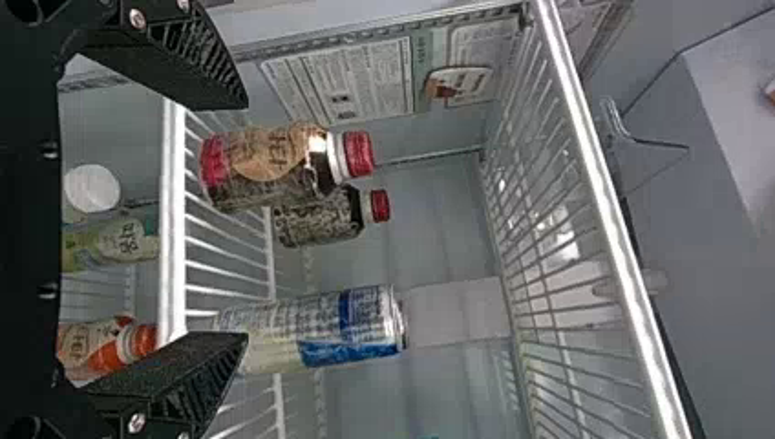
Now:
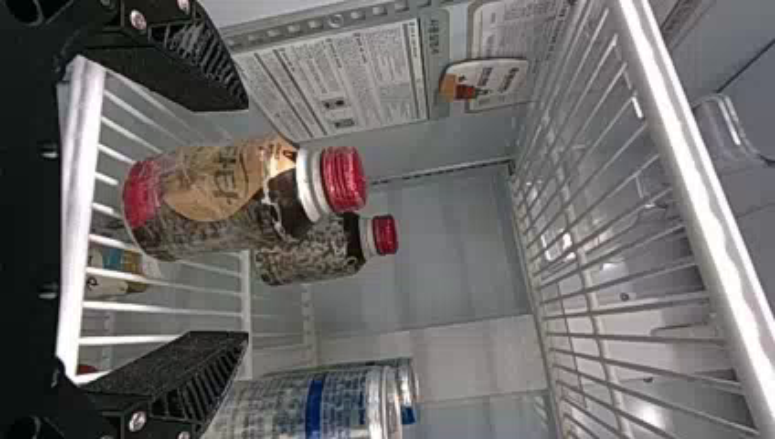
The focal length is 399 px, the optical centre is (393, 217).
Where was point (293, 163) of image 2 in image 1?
[325, 141]
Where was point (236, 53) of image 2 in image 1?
[271, 59]
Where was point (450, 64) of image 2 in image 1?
[433, 70]
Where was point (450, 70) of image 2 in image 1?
[433, 75]
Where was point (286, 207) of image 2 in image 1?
[321, 171]
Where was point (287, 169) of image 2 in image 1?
[322, 144]
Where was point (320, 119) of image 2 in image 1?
[327, 111]
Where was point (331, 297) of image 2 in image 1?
[329, 265]
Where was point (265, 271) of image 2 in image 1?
[283, 234]
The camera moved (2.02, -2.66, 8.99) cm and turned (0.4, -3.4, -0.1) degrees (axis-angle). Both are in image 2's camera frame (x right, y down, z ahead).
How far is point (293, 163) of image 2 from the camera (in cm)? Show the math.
Same point in image 1: (325, 141)
Lens distortion: small
Without the rotation = (325, 141) rotated by (-0.4, 3.4, 0.1) degrees = (349, 144)
Shift in x = 349 - 293 = 56 px
Pixels from centre = 349 - 393 = -44 px
Depth = (focal length · move right - pixels from centre · move ahead) / shift = (399 · 2.02 - (-44) · 8.99) / 56 = (805.98 - (-395.56)) / 56 = 1201.54 / 56 = 21.5 cm
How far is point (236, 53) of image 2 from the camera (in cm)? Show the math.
Same point in image 1: (271, 59)
Lens distortion: small
Without the rotation = (271, 59) rotated by (-0.4, 3.4, 0.1) degrees = (297, 65)
Shift in x = 297 - 236 = 61 px
Pixels from centre = 297 - 393 = -96 px
Depth = (focal length · move right - pixels from centre · move ahead) / shift = (399 · 2.02 - (-96) · 8.99) / 61 = (805.98 - (-863.04)) / 61 = 1669.02 / 61 = 27.4 cm
